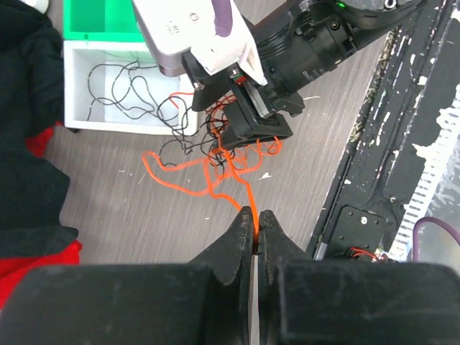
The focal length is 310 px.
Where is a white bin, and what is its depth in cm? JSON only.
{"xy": [110, 93], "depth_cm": 50.3}
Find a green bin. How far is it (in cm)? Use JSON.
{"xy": [99, 19], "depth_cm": 47.9}
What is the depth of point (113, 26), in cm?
49.2
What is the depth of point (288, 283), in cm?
3.4
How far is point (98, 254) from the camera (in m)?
0.554
